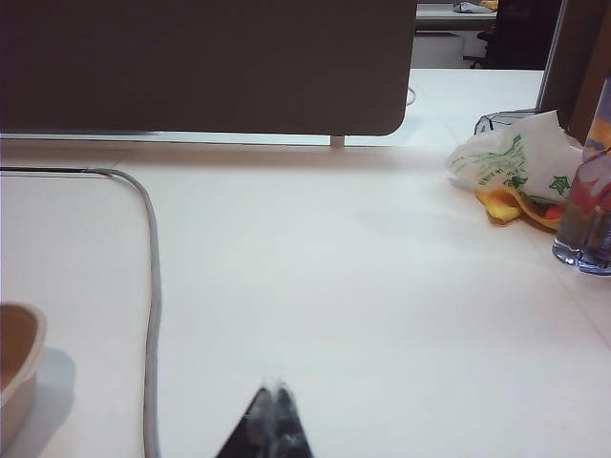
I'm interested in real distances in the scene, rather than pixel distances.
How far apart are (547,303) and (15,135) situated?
86.6cm

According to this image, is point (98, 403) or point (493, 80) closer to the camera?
point (98, 403)

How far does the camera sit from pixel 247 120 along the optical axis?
66.4 cm

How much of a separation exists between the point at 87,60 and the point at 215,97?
0.614 feet

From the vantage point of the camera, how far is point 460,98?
39.67 inches

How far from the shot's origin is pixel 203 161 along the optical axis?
0.674 meters

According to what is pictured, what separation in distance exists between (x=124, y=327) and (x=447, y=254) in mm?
299

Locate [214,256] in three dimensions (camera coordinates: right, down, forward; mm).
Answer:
(-97, 29, 435)

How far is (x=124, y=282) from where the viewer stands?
1.303ft

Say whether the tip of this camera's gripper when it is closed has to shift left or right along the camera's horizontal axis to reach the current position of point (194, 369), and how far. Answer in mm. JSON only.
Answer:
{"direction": "left", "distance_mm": 72}

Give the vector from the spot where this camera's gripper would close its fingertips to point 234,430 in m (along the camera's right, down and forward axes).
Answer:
(-0.037, 0.084, 0.164)

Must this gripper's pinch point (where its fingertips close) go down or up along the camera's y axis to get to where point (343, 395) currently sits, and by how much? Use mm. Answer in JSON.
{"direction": "down", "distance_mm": 72}

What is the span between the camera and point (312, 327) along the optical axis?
1.116 feet

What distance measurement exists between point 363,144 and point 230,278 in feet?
1.373

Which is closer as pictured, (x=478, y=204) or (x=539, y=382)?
(x=539, y=382)

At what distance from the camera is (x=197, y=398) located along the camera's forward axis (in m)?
0.283

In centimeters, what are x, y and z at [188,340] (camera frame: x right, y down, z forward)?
(-9.3, 8.5, 33.0)

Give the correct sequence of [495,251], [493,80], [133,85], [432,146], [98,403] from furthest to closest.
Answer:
[493,80] → [432,146] → [133,85] → [495,251] → [98,403]

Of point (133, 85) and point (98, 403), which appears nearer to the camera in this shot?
point (98, 403)

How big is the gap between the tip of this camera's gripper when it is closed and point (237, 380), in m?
0.214

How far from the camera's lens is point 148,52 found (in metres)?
0.618

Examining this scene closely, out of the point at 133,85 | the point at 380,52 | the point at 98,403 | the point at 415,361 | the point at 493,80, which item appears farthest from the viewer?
the point at 493,80

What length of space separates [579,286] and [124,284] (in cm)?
40.4

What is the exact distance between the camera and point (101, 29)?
603mm

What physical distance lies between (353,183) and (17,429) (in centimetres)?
44.5

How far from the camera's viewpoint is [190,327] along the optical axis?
34.2 centimetres

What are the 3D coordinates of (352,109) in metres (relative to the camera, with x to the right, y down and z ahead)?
(0.062, -0.176, 0.645)
